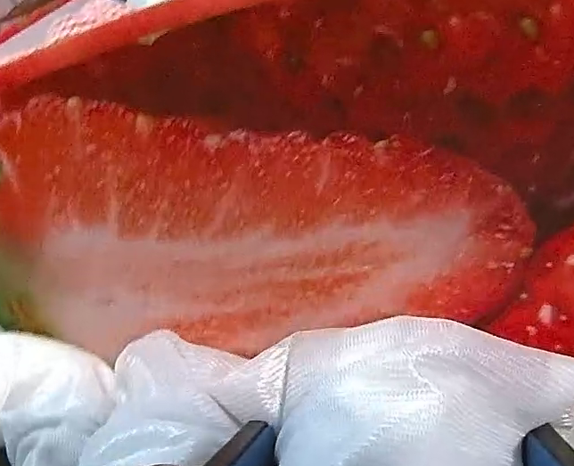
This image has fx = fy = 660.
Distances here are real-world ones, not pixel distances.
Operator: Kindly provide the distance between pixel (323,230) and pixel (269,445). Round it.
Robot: Around 0.05 m, point to point.
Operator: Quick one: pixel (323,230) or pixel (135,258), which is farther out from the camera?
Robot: Pixel (135,258).
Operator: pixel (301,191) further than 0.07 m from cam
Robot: Yep
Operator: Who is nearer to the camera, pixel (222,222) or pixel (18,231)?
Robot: Closer: pixel (222,222)
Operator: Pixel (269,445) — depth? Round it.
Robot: Somewhere near 0.13 m.
